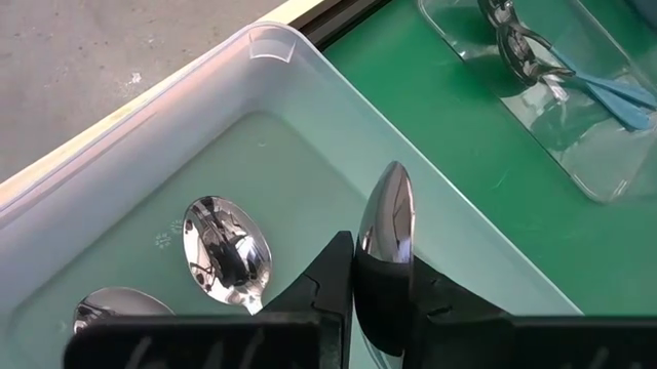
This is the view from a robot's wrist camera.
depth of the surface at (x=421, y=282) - 7.0 cm
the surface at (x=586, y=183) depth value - 25.2 cm
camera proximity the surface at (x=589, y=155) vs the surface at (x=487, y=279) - The surface at (x=487, y=279)
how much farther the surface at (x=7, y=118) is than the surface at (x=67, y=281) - 72.8 cm
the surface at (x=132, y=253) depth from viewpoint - 16.3 cm
